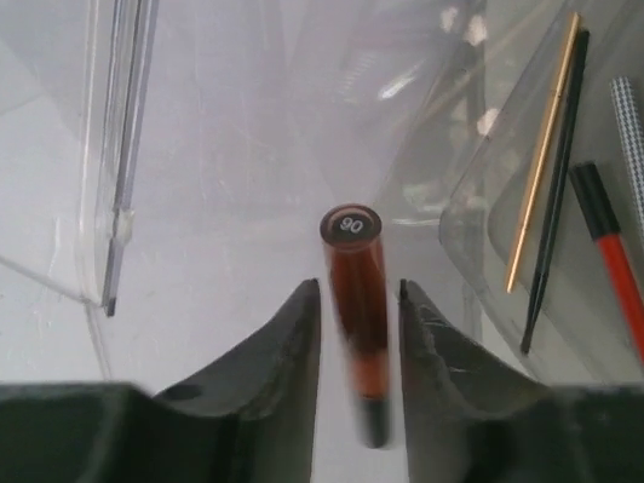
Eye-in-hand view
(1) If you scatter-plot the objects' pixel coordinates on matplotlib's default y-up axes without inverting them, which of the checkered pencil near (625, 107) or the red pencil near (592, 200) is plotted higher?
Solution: the red pencil
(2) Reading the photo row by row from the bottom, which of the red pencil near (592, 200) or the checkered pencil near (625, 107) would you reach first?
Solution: the red pencil
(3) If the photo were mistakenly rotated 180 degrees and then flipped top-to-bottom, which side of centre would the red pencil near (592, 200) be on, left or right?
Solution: left
